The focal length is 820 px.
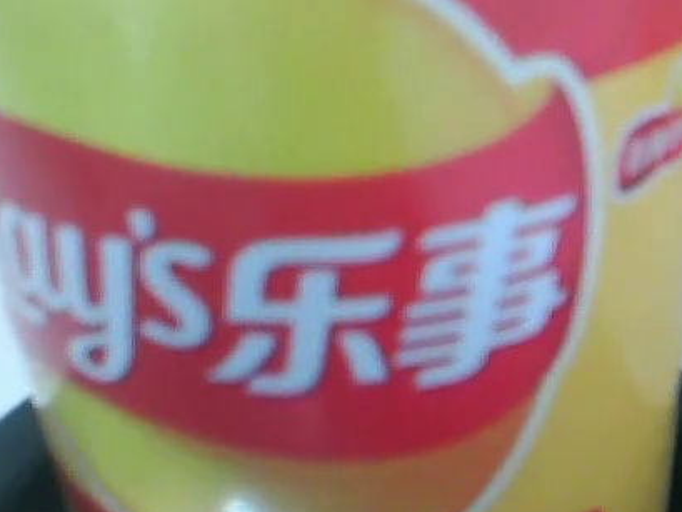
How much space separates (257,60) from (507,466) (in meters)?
0.04

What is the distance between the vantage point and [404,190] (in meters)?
0.06

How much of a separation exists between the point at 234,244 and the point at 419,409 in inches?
0.74

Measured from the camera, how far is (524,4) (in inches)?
2.10

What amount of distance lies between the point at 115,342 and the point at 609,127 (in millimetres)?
41

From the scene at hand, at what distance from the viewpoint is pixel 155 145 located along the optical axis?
56mm

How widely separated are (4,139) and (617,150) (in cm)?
4.6

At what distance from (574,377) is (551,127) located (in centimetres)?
2.1

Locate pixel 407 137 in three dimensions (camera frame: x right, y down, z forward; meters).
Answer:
(0.004, -0.008, 0.055)

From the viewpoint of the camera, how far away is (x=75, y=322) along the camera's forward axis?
0.07 meters

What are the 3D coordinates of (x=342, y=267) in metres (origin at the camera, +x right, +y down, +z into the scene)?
(0.000, 0.001, 0.058)

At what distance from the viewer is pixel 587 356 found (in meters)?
0.07

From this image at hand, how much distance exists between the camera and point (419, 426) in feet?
0.21

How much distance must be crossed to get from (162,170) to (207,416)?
0.02 meters

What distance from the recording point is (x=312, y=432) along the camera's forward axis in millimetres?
63

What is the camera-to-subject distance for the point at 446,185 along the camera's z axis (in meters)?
0.06

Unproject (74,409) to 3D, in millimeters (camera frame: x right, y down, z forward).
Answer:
(-22, 12, 71)

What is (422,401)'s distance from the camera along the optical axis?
6.3 centimetres
